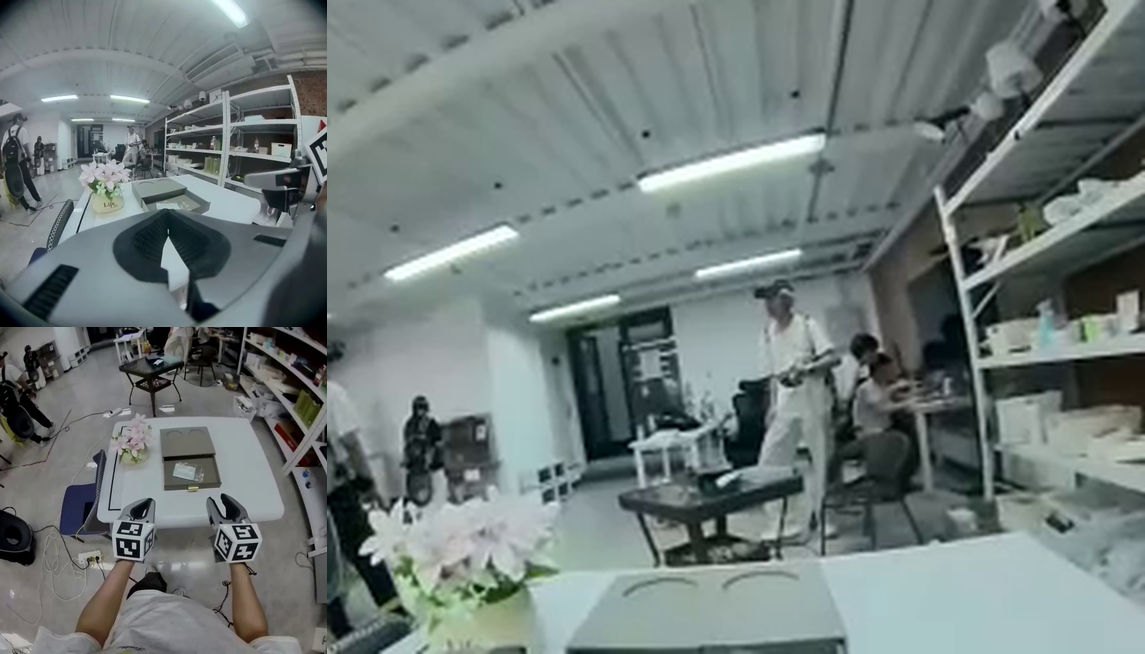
How much distance separates the camera from the spot at (823, 386) in meters? Round it. -> 3.1
Next: the box at (699, 621) or the spot at (620, 223), which is closer to the camera? -> box at (699, 621)
what depth is the spot at (582, 408) at
(Unit: meters) Round it. -> 5.0
how far away is the spot at (1036, 347) from the camera in this shot
(Unit: meters) Round it. -> 2.1
Please compute the straight-line distance between the box at (699, 621) and the spot at (1036, 347). (Unit: meters) Round it. -> 2.2
Estimate the camera's range to the spot at (613, 350). (Unit: meters) Round it. -> 5.2
how much behind the spot at (641, 106) is the spot at (906, 230)
(Unit: meters) Round it. -> 2.3
